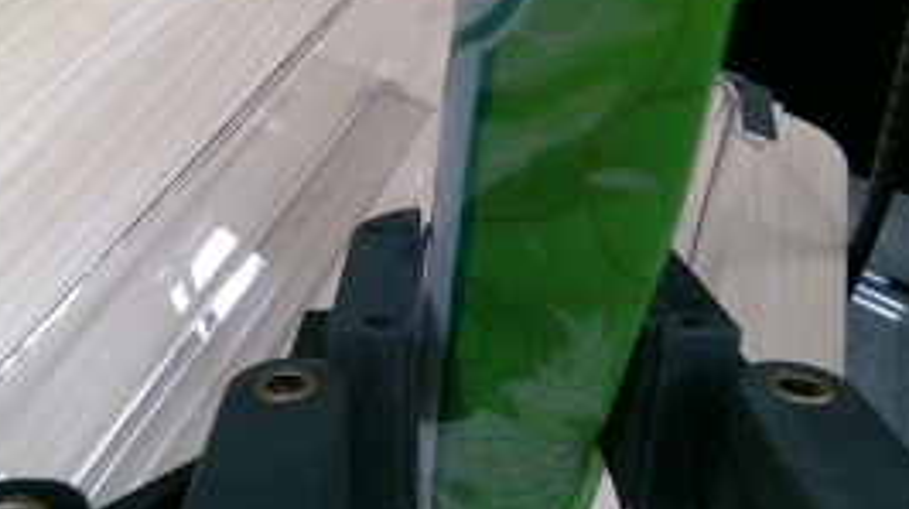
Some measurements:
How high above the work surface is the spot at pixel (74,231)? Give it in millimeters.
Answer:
Its height is 0 mm.
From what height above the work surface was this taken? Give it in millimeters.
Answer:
The camera is at 253 mm.
